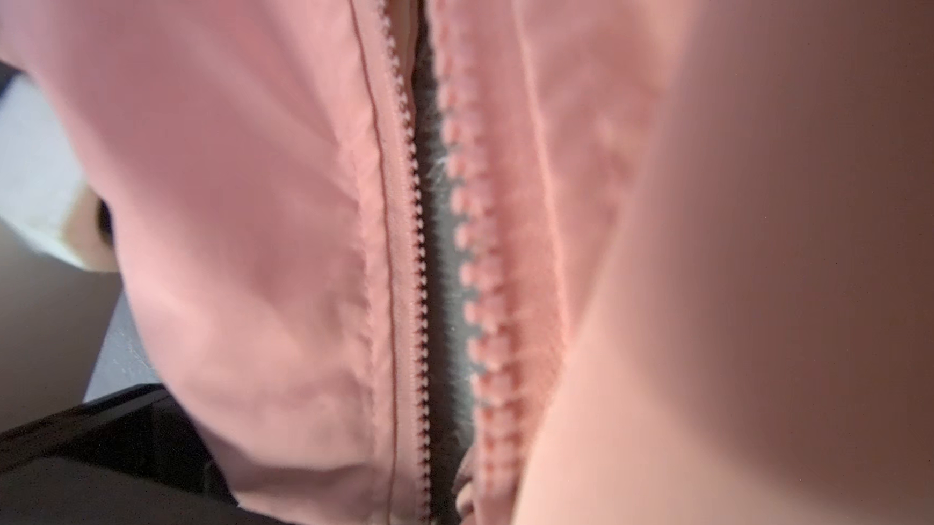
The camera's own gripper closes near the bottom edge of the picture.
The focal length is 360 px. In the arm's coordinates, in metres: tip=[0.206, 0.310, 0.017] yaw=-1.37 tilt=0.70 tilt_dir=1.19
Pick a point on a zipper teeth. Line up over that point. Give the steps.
Zipper teeth: pixel (411, 189)
Going straight down, the gripper lands at: (461, 516)
Error right in the picture ≈ -0.003 m
Error up in the picture ≈ 0.076 m
Picture right, in the arm's axes = (cos(yaw), sin(yaw)) = (cos(-1.37), sin(-1.37)) = (0.199, -0.980)
Picture up, in the arm's axes = (-sin(yaw), cos(yaw)) = (0.980, 0.199)
Move = error right × picture right + error up × picture up = -0.003 × (0.199, -0.980) + 0.076 × (0.980, 0.199) = (0.074, 0.018) m
Goal = tip + move = (0.206, 0.310) + (0.074, 0.018) = (0.280, 0.328) m
Distance to move = √(0.074² + 0.018²) = 0.076 m
Lined up before the move (within 0.02 m)? 0.076 ≥ 0.02, so no
